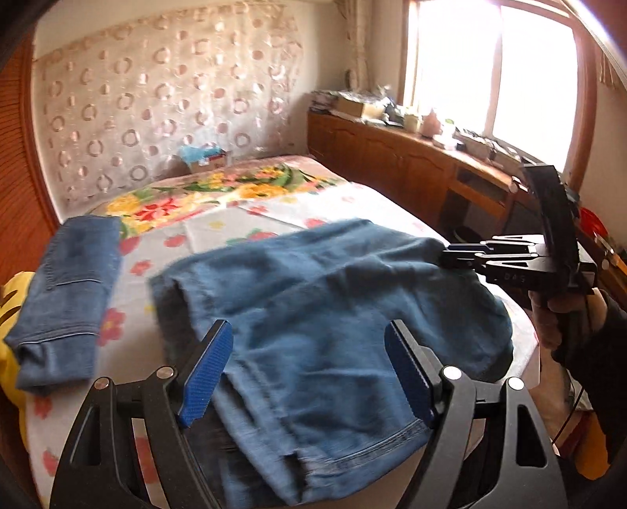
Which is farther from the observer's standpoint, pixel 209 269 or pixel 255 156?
pixel 255 156

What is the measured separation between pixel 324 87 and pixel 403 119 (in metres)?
0.86

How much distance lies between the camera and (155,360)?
7.13 inches

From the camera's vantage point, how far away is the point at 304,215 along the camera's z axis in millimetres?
393

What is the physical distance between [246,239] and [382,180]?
4.875ft

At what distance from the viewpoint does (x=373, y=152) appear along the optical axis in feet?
5.18

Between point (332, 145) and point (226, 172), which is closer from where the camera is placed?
point (226, 172)

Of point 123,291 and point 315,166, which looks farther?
point 315,166

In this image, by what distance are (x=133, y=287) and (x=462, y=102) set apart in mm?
1982

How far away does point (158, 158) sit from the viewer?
5.012 feet

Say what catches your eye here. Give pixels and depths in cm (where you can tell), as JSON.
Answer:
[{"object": "wooden cabinet", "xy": [392, 157], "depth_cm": 146.2}, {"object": "small box", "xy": [207, 161], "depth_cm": 161.2}, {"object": "floral bed sheet", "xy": [243, 219], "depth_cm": 37.3}, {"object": "blue denim pants", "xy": [314, 274]}]

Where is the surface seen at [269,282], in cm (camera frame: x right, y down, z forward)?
(-4.1, 2.7, 22.6)

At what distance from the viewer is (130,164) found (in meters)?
1.41

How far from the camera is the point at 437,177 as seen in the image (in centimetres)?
124.2

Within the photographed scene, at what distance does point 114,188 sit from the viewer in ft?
4.63

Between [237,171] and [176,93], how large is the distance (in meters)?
0.98

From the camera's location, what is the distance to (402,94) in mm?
1531

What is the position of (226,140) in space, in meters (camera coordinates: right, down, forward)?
(-0.719, -0.955, 1.769)
